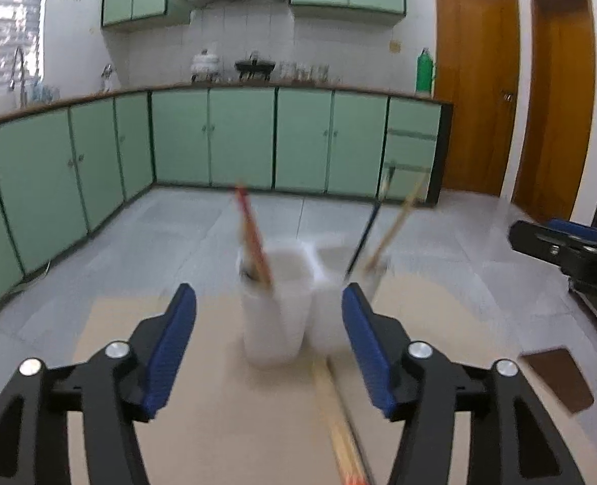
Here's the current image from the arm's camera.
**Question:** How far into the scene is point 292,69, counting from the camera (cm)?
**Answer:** About 189.0 centimetres.

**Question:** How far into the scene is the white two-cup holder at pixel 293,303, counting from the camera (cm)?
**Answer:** About 28.8 centimetres.

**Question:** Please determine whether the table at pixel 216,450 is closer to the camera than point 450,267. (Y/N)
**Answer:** Y

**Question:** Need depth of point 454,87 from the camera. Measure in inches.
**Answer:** Approximately 86.1 inches.

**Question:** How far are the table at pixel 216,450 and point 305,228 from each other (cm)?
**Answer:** I get 157.5 centimetres.

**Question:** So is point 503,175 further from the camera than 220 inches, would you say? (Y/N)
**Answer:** N

